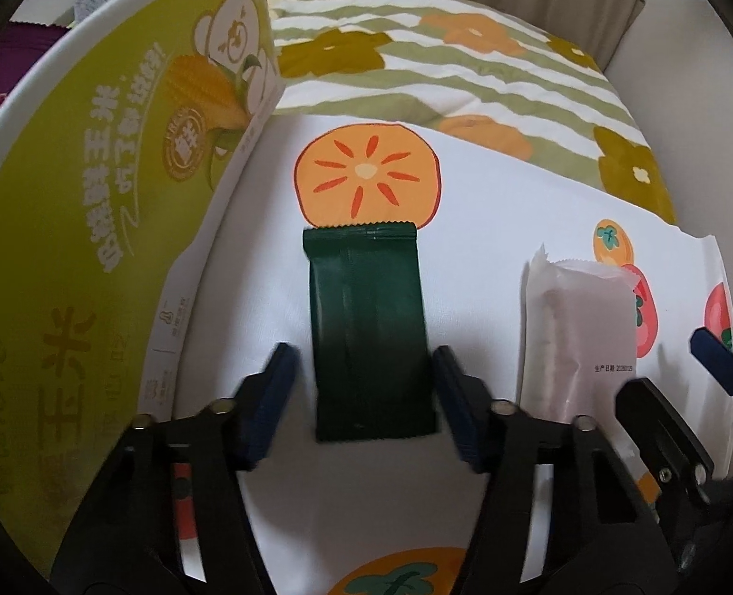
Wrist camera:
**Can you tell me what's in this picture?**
A black gripper is poised over a white surface printed with fruit, where a dark green packet and a pale pinkish packet lie beside a yellow-green box with corn on it.

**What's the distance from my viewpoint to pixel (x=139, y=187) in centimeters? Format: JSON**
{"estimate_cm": 5.9}

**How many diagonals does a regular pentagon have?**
Five

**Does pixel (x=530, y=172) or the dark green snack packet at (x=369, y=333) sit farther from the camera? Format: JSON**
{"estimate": "pixel (x=530, y=172)"}

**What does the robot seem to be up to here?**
It seems to be getting ready to pick up a small dark green packet with its gripper.

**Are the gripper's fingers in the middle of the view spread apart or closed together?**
Spread apart

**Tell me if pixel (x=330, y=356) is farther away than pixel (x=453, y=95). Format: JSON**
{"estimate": false}

